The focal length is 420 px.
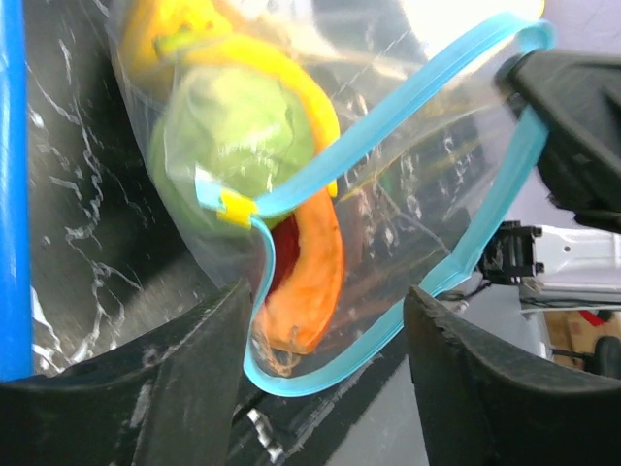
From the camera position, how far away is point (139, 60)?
23.4 cm

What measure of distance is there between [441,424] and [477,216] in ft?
0.384

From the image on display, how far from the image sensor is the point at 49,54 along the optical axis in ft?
0.983

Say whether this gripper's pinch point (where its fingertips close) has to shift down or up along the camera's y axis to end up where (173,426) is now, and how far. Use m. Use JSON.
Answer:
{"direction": "down", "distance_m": 0.017}

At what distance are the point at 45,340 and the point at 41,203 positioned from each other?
9.2cm

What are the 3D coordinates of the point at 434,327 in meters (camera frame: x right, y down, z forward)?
(0.030, 0.023, 0.099)

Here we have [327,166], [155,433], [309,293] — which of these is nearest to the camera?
[155,433]

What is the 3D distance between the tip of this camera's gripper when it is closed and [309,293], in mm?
70

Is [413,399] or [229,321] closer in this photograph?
[229,321]

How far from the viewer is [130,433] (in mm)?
64

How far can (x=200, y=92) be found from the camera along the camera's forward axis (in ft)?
0.648

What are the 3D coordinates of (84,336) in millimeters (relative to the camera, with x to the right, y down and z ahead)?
(-160, 74, 304)

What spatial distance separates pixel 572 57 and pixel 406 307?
0.109 metres

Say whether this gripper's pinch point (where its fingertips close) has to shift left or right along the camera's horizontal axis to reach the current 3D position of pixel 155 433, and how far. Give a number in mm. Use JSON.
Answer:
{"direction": "left", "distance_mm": 32}

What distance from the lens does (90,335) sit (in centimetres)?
30.7

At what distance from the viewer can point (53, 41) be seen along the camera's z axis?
0.301m

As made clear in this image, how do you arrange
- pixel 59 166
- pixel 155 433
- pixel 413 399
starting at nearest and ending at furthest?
pixel 155 433 < pixel 59 166 < pixel 413 399

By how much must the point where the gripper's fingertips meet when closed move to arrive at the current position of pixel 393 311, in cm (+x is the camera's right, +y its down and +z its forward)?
(3.6, 1.9, 5.8)

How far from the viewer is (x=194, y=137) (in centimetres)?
19.0

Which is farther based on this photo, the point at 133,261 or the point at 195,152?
the point at 133,261

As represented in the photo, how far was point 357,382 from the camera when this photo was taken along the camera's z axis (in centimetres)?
49.8

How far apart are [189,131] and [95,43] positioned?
0.634 feet

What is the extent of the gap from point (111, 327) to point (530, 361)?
1.016ft

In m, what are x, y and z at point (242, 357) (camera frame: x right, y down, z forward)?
(-0.022, 0.040, 0.136)

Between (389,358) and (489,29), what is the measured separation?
1.549 ft

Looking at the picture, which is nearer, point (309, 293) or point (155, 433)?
point (155, 433)

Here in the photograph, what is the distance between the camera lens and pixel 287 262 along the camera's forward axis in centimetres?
22.1
